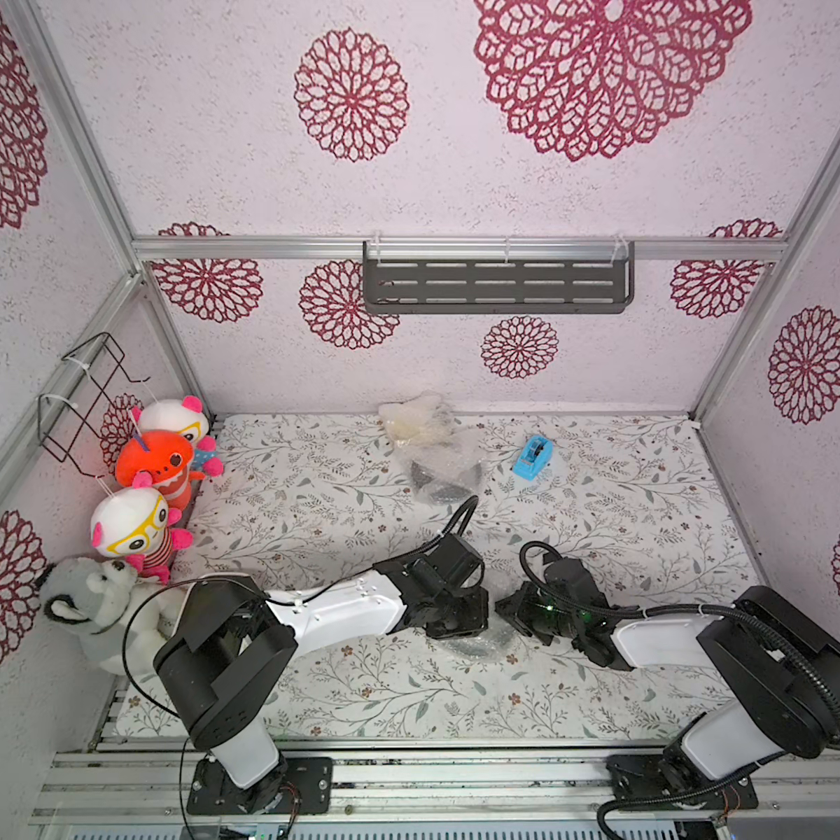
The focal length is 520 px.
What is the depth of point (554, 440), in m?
1.199
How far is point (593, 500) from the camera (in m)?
1.092
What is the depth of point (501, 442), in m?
1.195
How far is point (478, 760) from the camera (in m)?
0.791
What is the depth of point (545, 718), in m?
0.819
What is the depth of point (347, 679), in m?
0.859
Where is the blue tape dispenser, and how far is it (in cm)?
(533, 458), 112.2 cm
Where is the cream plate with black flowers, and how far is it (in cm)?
(427, 415), 118.1 cm
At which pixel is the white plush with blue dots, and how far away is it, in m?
(206, 458), 1.068 m
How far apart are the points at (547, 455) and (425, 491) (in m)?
0.287
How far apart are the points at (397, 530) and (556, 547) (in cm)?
31.5
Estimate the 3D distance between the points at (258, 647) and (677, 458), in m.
1.016
